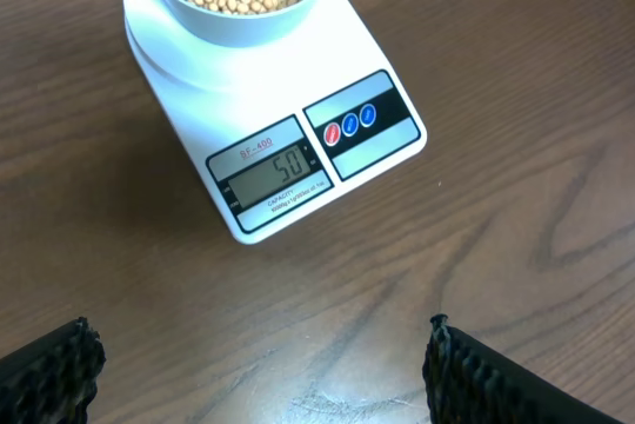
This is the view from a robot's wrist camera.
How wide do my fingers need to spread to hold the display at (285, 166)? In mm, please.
20 mm.
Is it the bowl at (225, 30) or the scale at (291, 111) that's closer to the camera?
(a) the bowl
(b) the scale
a
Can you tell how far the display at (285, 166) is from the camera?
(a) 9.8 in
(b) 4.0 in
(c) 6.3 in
a
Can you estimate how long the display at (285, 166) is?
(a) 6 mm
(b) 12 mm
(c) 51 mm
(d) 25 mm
c
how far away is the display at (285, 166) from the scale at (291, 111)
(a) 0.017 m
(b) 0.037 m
b
